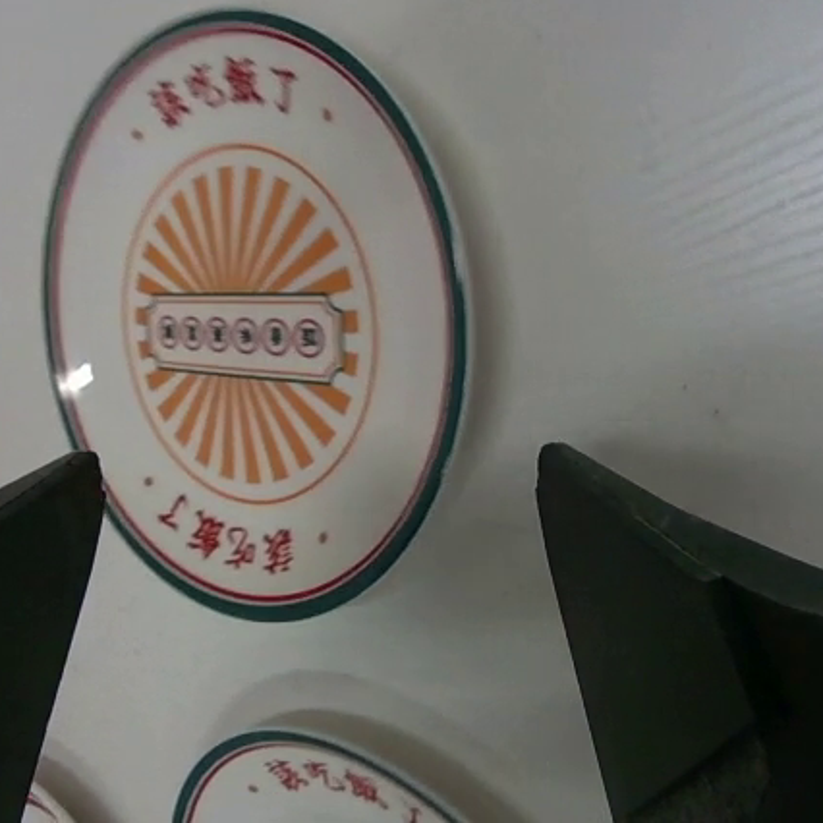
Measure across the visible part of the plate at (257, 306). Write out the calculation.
Physical size ~ 17.6 cm
Edges: (255, 12), (255, 619)
Apparent size = 619 - 12 = 607 px
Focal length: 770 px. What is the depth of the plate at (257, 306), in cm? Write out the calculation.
Distance from the camera = focal length * physical size / apparent size = 770 * 17.6 / 607 = 22.3 cm
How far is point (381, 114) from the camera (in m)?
0.19
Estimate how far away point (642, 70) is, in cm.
16.0
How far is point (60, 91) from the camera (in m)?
0.29
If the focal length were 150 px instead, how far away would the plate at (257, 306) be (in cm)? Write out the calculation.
Distance from the camera = focal length * physical size / apparent size = 150 * 17.6 / 607 = 4.3 cm
